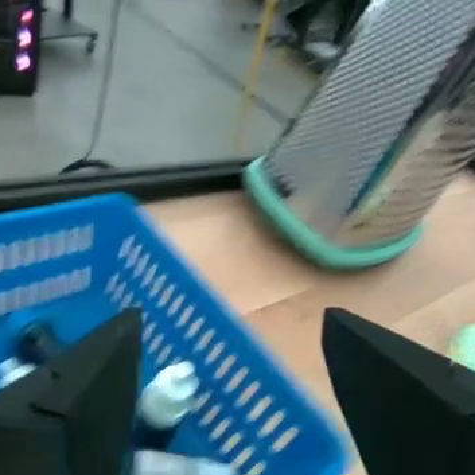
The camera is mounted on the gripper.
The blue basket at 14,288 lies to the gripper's left.
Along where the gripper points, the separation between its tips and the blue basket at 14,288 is 0.09 m.
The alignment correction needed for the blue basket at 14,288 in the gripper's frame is 0.09 m to the left and 0.03 m down.
